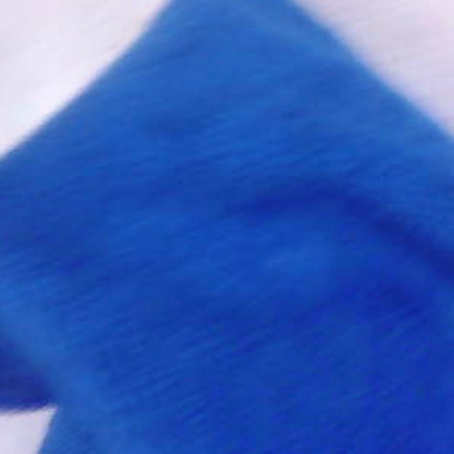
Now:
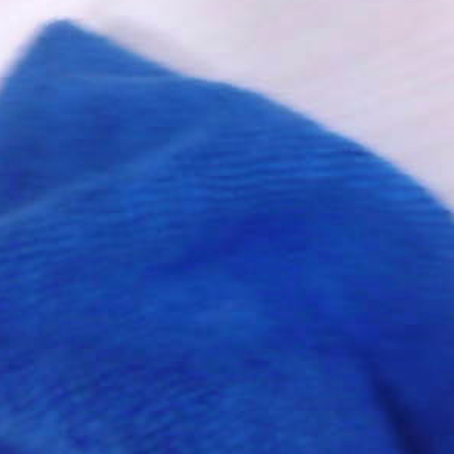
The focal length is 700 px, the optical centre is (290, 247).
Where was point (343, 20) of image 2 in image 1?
out of view
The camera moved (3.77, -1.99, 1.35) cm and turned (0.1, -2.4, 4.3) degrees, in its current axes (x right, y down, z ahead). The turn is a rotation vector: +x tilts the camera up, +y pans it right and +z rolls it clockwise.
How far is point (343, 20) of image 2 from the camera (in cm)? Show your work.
Same point in image 1: out of view, so can't triangulate
Estimated depth ≈ 13.1 cm
